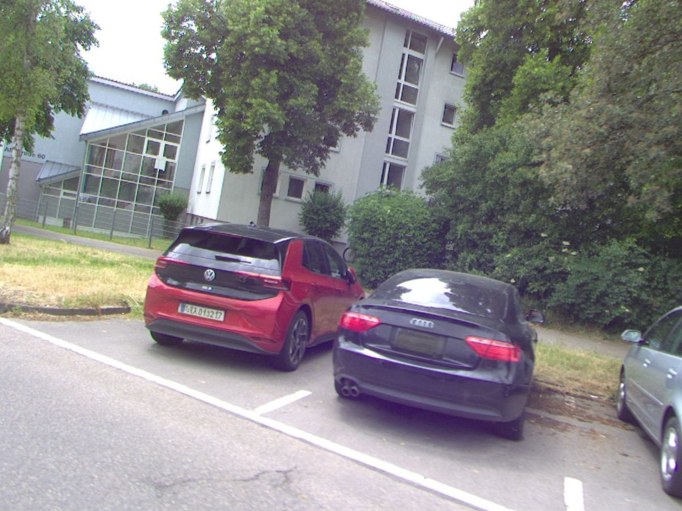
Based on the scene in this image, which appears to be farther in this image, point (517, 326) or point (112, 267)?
point (112, 267)

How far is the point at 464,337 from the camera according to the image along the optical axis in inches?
176

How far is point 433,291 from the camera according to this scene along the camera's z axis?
527 cm

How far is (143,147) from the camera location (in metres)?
31.9

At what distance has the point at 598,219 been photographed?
552 inches

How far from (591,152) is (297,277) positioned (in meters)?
4.95

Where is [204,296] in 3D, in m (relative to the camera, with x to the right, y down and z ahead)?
(-1.40, 0.41, 5.86)

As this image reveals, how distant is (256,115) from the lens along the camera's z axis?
55.5 ft

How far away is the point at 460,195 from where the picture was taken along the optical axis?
621 inches

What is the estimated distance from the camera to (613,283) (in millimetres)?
12864

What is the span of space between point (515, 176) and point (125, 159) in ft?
79.6

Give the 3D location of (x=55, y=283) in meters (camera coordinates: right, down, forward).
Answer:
(-4.12, 0.39, 8.35)

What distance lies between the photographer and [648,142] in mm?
6896

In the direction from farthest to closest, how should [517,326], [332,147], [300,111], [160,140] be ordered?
[160,140], [332,147], [300,111], [517,326]

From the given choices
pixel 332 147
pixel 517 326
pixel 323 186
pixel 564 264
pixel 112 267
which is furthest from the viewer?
pixel 323 186

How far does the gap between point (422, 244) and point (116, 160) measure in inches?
862

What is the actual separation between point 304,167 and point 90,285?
1482 centimetres

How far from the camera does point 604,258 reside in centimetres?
1326

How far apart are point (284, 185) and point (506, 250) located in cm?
1311

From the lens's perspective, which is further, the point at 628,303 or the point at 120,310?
the point at 628,303

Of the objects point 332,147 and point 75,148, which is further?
point 75,148

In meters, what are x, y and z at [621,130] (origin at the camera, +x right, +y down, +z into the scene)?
(4.01, -1.72, 7.68)

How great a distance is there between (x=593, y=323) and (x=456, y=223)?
4538 mm
